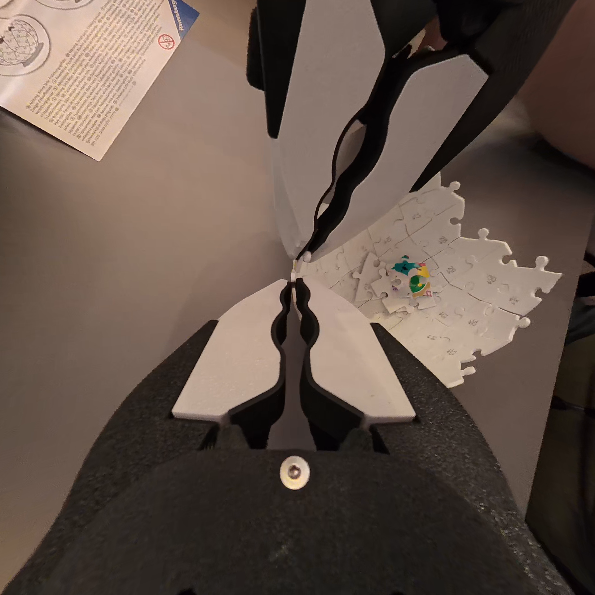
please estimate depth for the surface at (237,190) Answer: It's 20cm away.
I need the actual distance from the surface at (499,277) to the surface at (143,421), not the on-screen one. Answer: ~19cm
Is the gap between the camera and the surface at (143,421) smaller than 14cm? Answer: Yes
